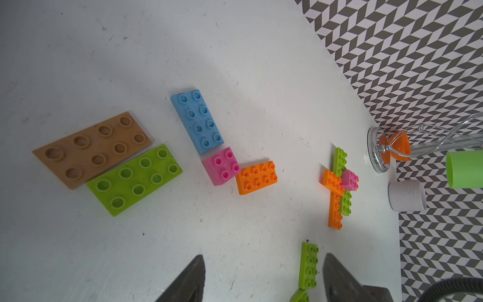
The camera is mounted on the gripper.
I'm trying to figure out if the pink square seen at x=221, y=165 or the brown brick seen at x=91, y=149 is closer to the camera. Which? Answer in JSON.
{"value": "brown brick"}
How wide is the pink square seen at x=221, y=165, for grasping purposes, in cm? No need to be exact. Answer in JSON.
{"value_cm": 4}
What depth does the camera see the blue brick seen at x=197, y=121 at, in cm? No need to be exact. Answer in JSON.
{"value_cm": 20}
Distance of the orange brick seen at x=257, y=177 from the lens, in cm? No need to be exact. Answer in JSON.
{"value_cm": 24}
